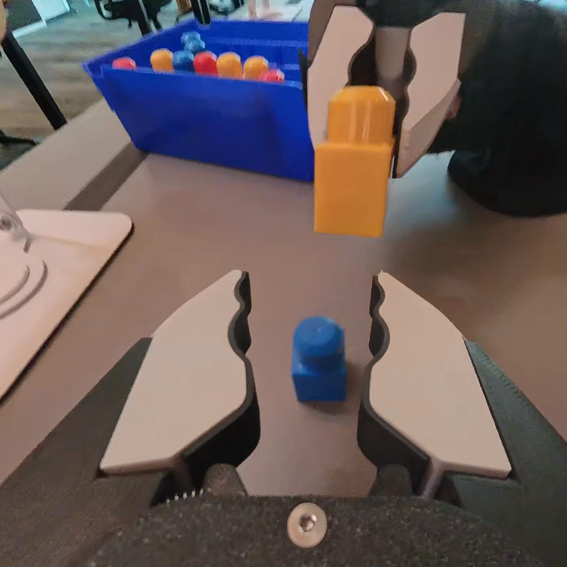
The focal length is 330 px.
1. Distance from camera to pixel column 337, row 124: does it exceed 5.6 cm? Return JSON.
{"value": true}
2. Distance from camera to pixel column 185, row 273: does it exceed 20 cm? Return JSON.
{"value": true}
3. Distance from camera to pixel column 297, row 213: does it exceed 78 cm? Return JSON.
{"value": false}
4. Distance from camera to pixel column 63, row 286: does it exceed 50 cm? Return JSON.
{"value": false}
5. Distance from camera to pixel column 243, row 407: does it exceed 10 cm? Return JSON.
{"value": false}
6. Distance from camera to pixel column 331, row 146: does it exceed 30 cm? Return JSON.
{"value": false}
7. What's the z-distance of pixel column 495, row 279 from the camera? Use cm. Return JSON.
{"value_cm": 25.2}
